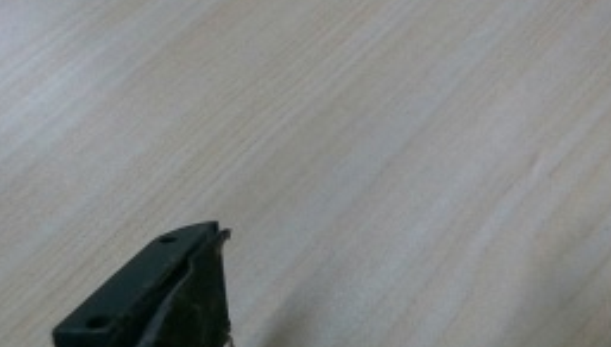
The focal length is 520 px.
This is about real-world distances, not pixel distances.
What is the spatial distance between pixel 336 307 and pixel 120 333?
0.195ft

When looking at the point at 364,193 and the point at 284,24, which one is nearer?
the point at 364,193

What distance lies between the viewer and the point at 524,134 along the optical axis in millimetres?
124

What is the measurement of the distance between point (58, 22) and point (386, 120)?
11.8 cm

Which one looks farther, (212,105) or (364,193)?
(212,105)

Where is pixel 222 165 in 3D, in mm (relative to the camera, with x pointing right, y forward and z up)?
(-21, 141, 2)

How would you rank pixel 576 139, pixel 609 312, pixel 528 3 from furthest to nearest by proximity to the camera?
pixel 528 3, pixel 576 139, pixel 609 312

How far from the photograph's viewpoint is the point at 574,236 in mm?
108

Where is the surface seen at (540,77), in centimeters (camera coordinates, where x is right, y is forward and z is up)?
(6.2, 13.1, 2.6)

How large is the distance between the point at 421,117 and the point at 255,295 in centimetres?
6.1

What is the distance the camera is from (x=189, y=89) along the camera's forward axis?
0.517 ft

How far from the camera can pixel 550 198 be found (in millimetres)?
114

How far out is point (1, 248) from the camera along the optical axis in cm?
14.5

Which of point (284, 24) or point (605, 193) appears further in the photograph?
point (284, 24)

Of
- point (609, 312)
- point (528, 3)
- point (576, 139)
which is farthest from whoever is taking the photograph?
point (528, 3)

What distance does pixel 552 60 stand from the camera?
13.3 centimetres

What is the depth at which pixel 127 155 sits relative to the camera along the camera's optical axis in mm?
150

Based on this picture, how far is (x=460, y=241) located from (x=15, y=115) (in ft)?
0.446

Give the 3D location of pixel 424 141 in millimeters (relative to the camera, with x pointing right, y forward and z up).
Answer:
(30, 130, 8)

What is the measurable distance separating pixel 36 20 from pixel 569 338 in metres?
0.189

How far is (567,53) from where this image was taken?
0.133 m

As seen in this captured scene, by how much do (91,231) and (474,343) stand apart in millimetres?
99

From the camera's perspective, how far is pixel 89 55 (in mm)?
174
